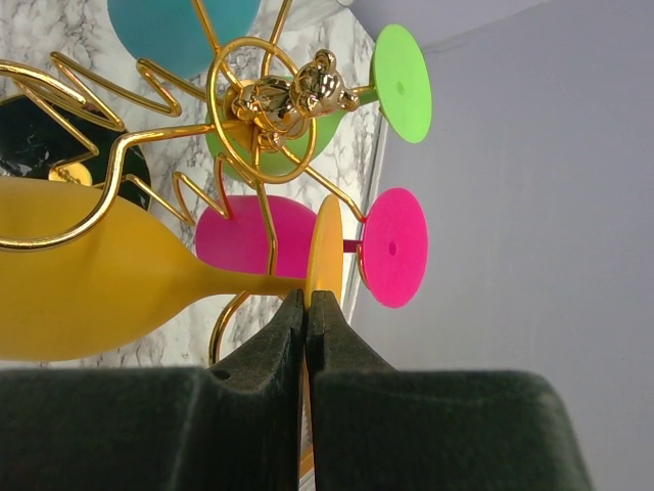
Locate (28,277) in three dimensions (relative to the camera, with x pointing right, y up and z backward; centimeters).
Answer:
(-10.6, -1.1, -14.0)

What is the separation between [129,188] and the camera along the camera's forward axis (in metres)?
0.403

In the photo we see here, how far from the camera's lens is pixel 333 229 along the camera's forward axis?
16.9 centimetres

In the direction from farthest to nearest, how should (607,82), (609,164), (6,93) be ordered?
1. (607,82)
2. (609,164)
3. (6,93)

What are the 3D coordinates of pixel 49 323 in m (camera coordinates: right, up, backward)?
(-0.102, -0.028, -0.146)

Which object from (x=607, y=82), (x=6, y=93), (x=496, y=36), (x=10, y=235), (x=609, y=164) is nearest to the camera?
(x=10, y=235)

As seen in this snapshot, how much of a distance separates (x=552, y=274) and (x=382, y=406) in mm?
622

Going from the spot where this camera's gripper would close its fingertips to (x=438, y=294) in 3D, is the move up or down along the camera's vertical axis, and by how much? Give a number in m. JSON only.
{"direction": "down", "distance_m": 0.059}

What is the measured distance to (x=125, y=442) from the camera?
0.101 ft

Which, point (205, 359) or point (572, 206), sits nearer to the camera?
point (205, 359)

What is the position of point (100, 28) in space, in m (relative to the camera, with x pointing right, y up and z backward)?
(-0.232, 0.222, -0.403)

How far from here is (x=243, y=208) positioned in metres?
0.305

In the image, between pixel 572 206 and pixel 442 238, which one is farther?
pixel 442 238

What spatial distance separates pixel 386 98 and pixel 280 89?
99 millimetres

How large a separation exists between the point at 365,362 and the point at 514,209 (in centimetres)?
62.6

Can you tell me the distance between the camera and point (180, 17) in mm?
257

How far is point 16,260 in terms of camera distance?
0.454 feet

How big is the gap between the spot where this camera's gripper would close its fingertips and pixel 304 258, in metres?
0.136

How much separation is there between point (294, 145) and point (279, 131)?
11.7 centimetres

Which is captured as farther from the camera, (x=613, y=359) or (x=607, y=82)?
(x=607, y=82)

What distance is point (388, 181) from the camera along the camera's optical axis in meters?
0.803

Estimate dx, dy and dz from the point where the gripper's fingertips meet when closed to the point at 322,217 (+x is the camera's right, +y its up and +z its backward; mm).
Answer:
(4, 29, -2)

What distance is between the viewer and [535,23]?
2.332 feet

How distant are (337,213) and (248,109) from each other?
60 mm

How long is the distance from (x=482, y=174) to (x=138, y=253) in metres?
0.640

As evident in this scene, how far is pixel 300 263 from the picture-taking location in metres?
0.287

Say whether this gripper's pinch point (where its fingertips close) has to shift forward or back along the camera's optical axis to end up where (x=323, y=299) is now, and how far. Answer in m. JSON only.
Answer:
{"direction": "back", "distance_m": 0.018}
